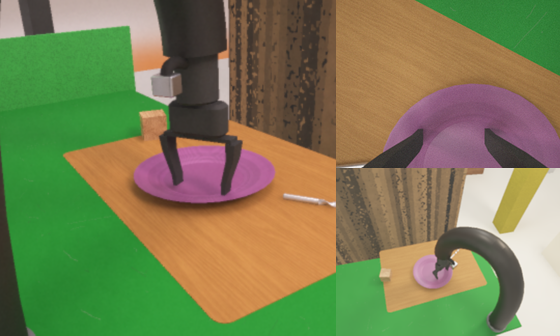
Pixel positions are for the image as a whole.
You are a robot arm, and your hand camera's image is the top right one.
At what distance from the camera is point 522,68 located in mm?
144

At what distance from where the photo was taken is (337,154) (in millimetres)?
161

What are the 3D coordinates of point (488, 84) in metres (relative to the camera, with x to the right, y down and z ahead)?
(0.049, 0.000, 0.147)

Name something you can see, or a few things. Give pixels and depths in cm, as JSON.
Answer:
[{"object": "plate", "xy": [463, 133], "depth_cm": 14.6}]

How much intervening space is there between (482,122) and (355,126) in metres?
0.153

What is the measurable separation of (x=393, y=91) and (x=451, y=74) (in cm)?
7.3

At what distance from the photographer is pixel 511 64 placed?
0.475 feet

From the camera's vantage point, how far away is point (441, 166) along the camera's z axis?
0.486 ft

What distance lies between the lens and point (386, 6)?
154 mm

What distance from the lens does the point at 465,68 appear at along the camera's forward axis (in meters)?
0.149

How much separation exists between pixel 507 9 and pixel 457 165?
19.5 cm

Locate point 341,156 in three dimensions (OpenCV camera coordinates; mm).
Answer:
(-130, 89, 161)

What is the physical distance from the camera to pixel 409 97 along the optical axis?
0.154 metres

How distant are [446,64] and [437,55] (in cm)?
1.6

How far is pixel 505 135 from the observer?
14.3 cm
